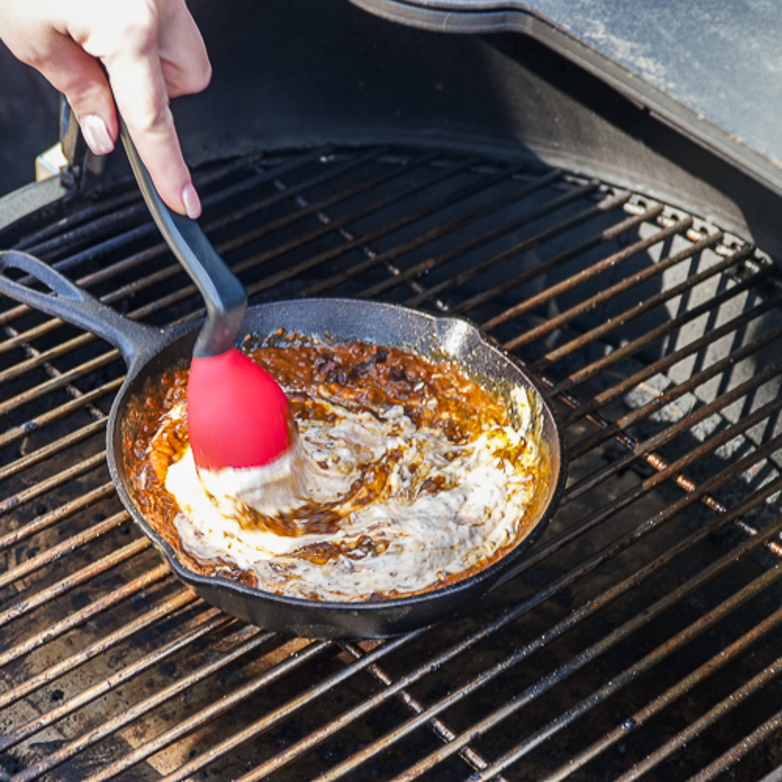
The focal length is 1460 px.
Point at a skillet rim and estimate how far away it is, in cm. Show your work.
Pixel: (333, 604)
Endpoints: (108, 463), (562, 491)
Apparent size = sqrt((562 - 108)^2 + (491 - 463)^2) = 455 px
Real size ≈ 23.1 cm
Depth = focal length * real size / apparent size = 1460 * 23.1 / 455 = 74.1 cm
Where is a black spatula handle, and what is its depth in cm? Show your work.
Pixel: (196, 263)
Endpoints: (121, 122), (233, 344)
Apparent size = sqrt((233 - 121)^2 + (344 - 122)^2) = 249 px
Real size ≈ 13.8 cm
Depth = focal length * real size / apparent size = 1460 * 13.8 / 249 = 80.9 cm
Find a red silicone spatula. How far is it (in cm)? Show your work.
Pixel: (216, 363)
Endpoints: (122, 122), (257, 466)
Apparent size = sqrt((257 - 122)^2 + (466 - 122)^2) = 370 px
Real size ≈ 20.9 cm
Depth = focal length * real size / apparent size = 1460 * 20.9 / 370 = 82.5 cm
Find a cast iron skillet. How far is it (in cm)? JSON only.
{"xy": [326, 326], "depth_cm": 93.7}
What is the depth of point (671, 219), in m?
1.046
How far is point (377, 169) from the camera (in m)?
1.128
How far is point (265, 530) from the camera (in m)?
0.829
